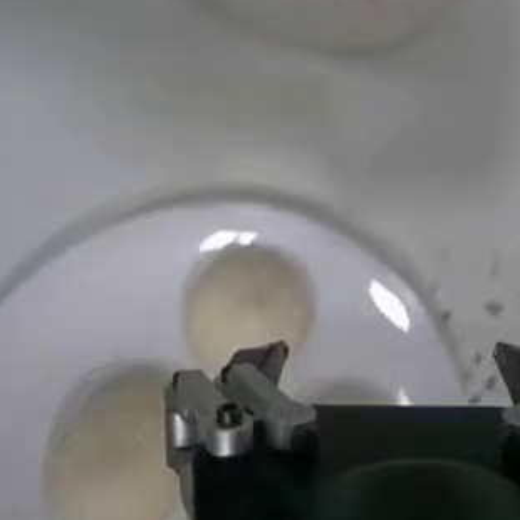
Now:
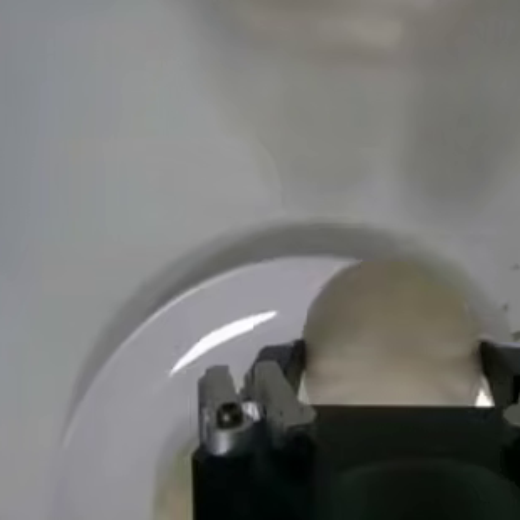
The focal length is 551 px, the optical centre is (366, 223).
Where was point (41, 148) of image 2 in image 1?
[10, 18]
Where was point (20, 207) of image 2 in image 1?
out of view
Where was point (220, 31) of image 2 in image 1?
out of view
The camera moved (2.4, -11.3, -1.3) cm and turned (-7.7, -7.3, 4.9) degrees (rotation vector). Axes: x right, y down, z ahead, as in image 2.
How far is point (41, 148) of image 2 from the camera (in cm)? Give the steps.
Match in image 1: (10, 18)
Lens distortion: small
Corrected for the turn = (10, 18) rotated by (7.7, 7.3, -4.9) degrees = (68, -24)
Disparity in y = -24 - 148 = -172 px
Pixels from centre = -24 - 223 = -247 px
Depth = (focal length × move down - pixels from centre × move ahead) / disparity = (551 × (-11.3) - (-247) × (-1.3)) / (-172) = (-6226.3 - 321.1) / (-172) = -6547.4 / (-172) = 38.1 cm
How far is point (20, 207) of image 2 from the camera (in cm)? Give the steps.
Match in image 1: out of view, so can't triangulate
Depth by eye ≈ 37.4 cm
